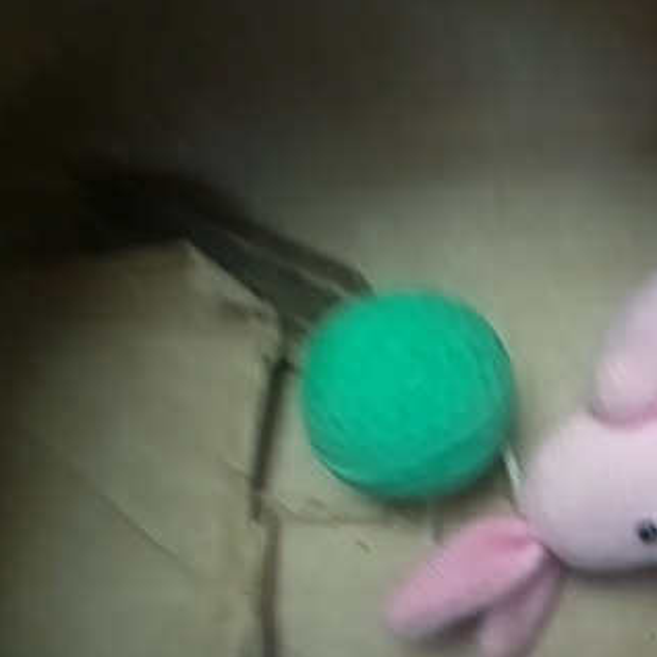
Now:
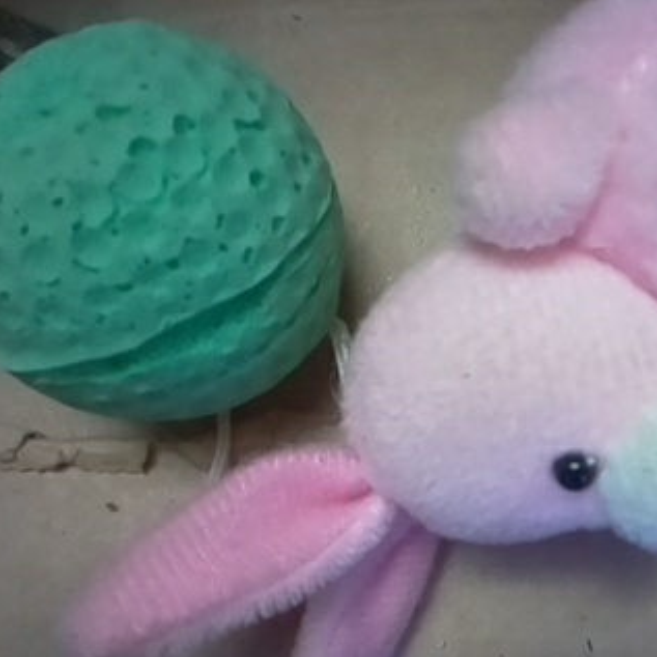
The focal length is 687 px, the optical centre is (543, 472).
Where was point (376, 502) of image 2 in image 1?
[536, 547]
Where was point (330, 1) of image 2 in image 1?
[489, 226]
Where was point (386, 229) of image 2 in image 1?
[527, 375]
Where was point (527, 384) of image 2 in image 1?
[625, 489]
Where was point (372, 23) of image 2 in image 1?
[515, 241]
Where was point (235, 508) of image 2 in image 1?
[463, 551]
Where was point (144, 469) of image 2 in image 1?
[382, 524]
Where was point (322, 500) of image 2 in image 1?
[507, 546]
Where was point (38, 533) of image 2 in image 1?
[320, 562]
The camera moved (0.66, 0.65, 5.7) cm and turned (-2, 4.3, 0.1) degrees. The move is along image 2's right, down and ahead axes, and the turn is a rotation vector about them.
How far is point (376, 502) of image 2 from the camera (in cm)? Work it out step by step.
In image 1: (536, 547)
Lens distortion: small
With the camera's turn undone = (536, 547) rotated by (2, -4.3, -0.1) degrees = (485, 523)
Shift in x = 485 - 376 = 109 px
Pixels from centre = 485 - 543 = -58 px
Depth = (focal length · move right - pixels from centre · move ahead) / shift = (687 · 0.66 - (-58) · 5.7) / 109 = (453.42 - (-330.6)) / 109 = 784.02 / 109 = 7.2 cm
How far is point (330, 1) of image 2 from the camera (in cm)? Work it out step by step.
In image 1: (489, 226)
Lens distortion: too large to triangulate
Depth by eye ≈ 9.3 cm
